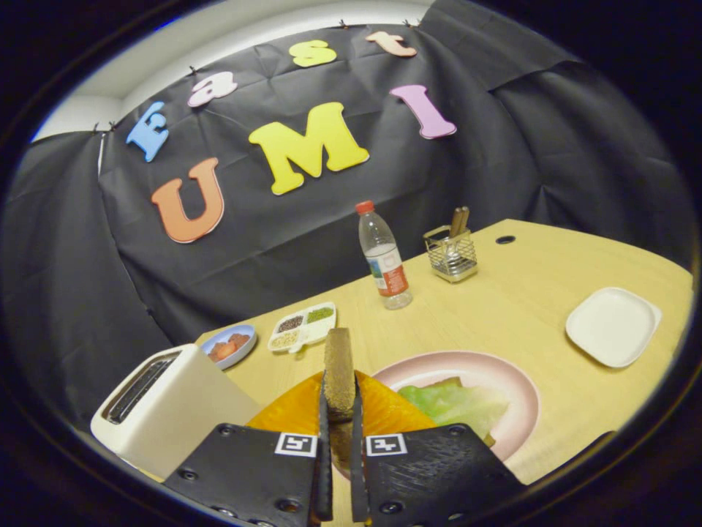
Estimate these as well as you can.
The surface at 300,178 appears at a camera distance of 73.0 cm.
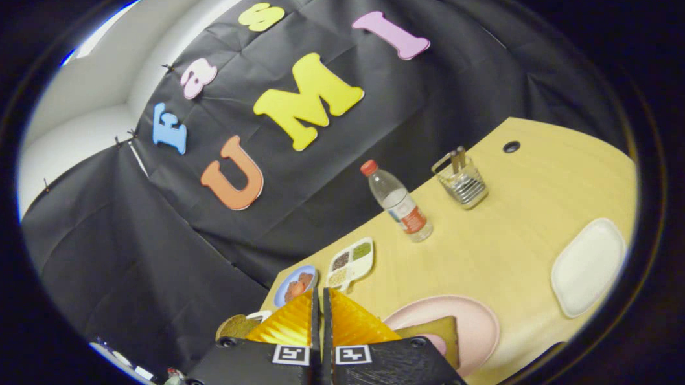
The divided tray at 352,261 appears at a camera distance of 55.2 cm.
